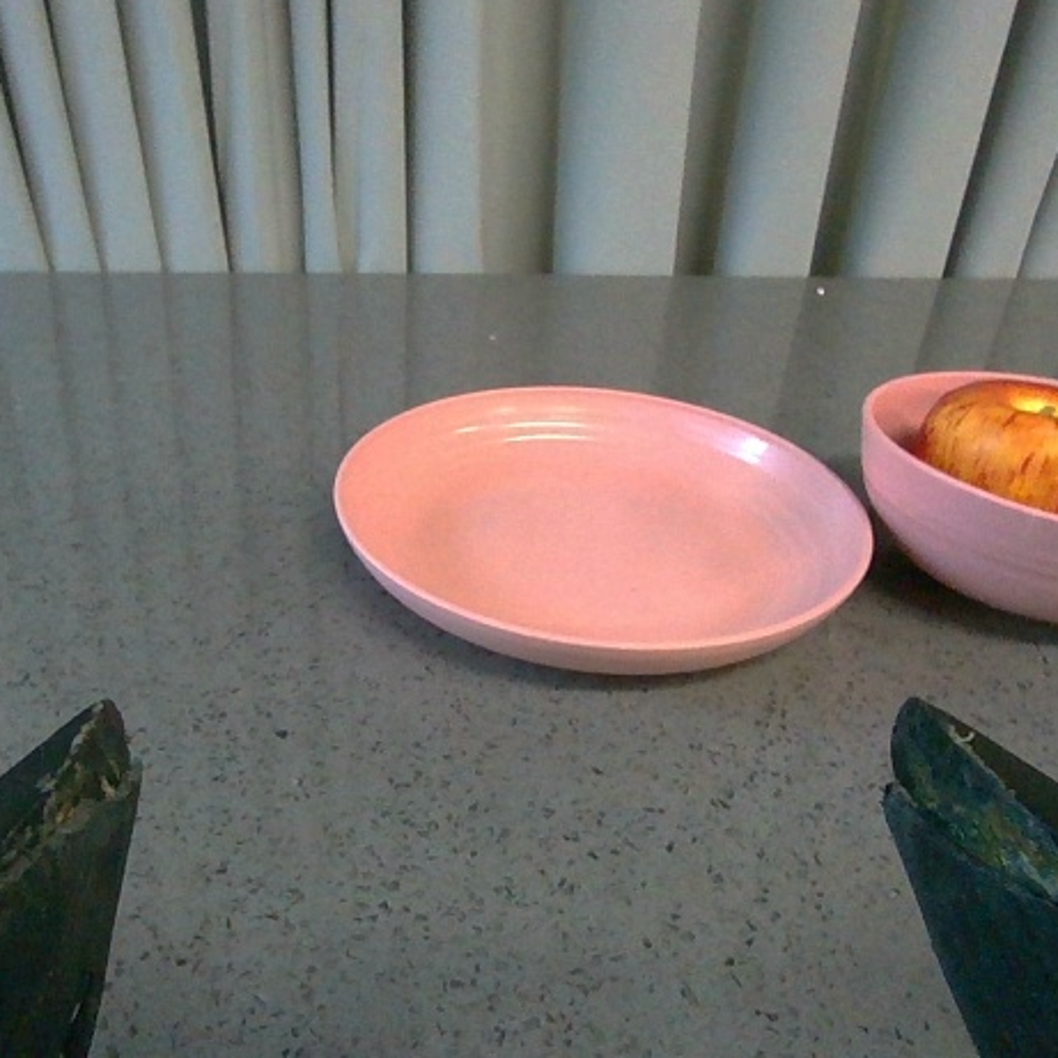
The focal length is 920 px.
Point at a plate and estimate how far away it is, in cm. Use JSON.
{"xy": [595, 519], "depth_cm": 36.8}
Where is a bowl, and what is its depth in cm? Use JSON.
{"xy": [997, 554], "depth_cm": 28.3}
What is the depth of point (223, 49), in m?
0.628
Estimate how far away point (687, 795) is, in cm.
24.6
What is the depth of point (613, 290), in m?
0.682
